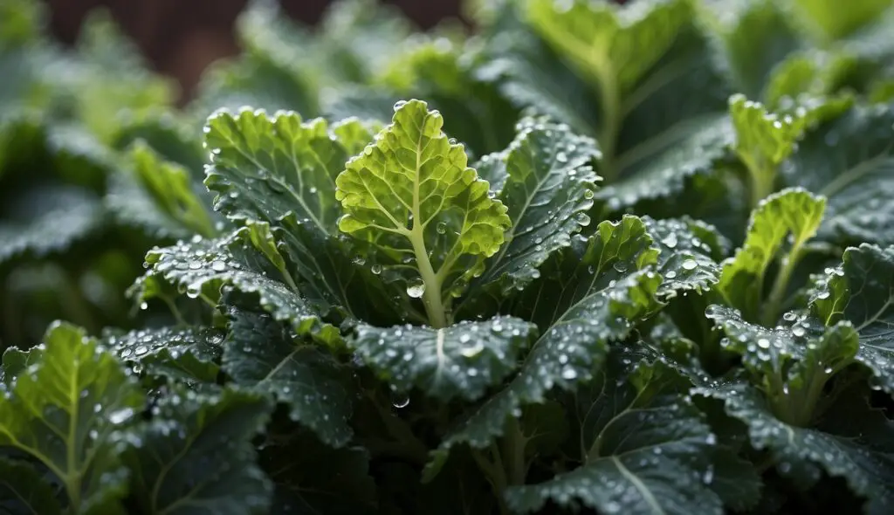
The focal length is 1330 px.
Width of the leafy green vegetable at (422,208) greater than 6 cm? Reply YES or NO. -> YES
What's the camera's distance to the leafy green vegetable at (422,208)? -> 55.6 cm
